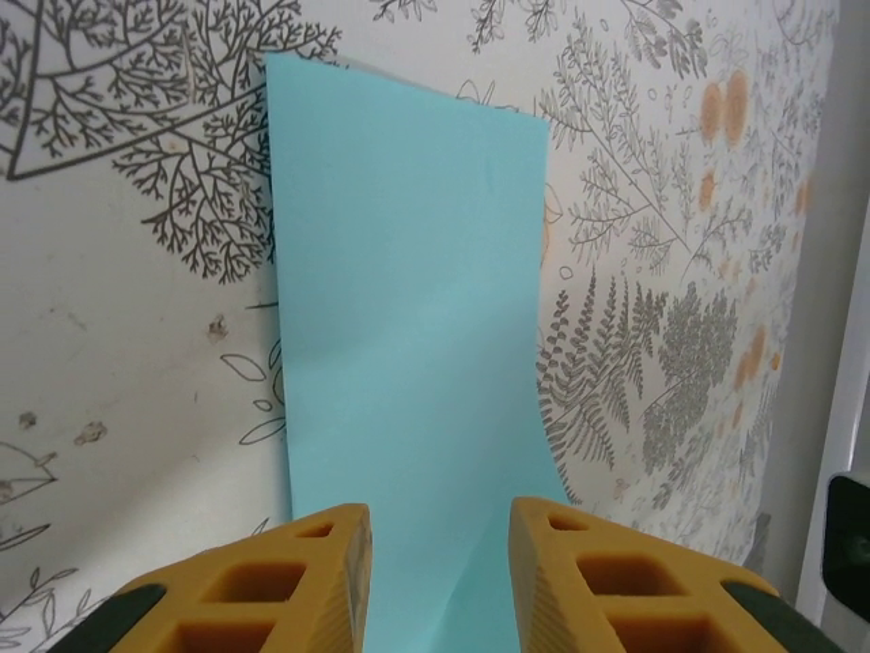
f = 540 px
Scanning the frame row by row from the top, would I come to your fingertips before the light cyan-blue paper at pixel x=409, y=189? no
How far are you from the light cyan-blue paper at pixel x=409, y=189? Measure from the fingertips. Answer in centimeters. ~7.5 cm
